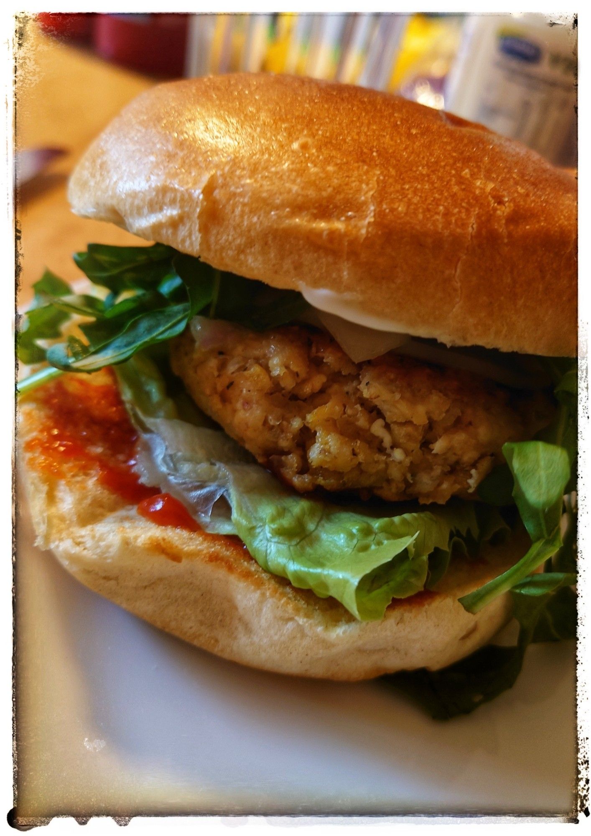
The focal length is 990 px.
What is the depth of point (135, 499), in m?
0.200
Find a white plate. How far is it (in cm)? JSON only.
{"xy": [259, 728], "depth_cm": 18.3}
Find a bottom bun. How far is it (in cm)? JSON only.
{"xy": [250, 592], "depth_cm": 18.3}
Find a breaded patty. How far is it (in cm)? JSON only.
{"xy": [349, 413], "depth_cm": 18.7}
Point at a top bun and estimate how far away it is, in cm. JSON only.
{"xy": [348, 204], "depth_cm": 17.0}
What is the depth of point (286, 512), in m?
0.185
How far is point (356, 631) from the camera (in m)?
0.178
